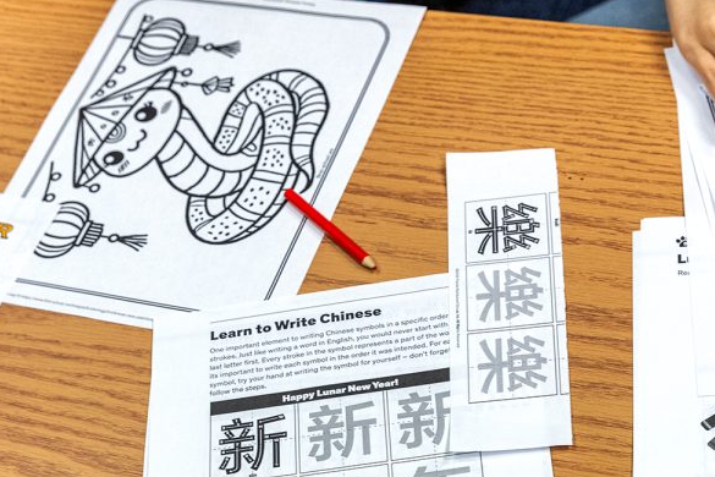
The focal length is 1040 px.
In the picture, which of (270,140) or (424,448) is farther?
(270,140)

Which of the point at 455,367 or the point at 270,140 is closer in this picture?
the point at 455,367

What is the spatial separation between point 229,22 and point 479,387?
36cm

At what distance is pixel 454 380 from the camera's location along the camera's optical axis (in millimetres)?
585

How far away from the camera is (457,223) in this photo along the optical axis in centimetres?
65

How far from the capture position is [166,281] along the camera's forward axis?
0.65 m

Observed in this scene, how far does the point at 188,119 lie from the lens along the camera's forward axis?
28.9 inches

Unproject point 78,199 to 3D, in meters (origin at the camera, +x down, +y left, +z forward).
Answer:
(-0.03, 0.19, 0.70)

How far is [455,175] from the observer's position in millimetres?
674

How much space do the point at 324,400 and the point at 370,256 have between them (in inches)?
4.0

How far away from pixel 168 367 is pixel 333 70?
248 mm

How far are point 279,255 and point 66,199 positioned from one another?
16 cm

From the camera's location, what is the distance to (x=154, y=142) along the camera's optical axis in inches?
28.5

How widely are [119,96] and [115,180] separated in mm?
76

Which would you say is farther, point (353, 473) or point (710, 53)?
point (710, 53)

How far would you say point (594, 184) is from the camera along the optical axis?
25.8 inches

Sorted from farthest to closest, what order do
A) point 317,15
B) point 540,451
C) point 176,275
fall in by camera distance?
point 317,15
point 176,275
point 540,451

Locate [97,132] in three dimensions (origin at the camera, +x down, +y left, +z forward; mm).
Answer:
(-74, 184, 738)

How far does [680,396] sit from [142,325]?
320 mm

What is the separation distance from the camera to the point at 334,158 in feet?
2.28

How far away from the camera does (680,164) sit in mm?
656

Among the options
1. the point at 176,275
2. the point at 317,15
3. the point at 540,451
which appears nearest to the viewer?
the point at 540,451

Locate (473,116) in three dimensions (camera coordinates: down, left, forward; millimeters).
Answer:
(-81, -77, 703)
